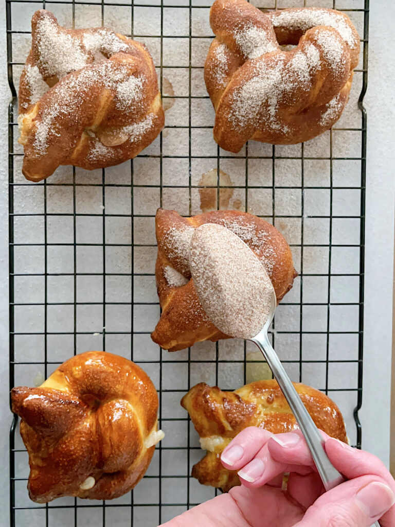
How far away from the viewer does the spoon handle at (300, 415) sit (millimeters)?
359 mm or so.
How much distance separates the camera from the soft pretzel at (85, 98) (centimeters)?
Approximately 40.6 cm.
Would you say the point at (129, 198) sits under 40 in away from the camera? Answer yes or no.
yes
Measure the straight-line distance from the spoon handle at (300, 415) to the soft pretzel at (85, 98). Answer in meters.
About 0.218 m, straight-line.
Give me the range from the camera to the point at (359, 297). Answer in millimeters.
Roughly 467 mm.
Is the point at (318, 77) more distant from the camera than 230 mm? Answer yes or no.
yes
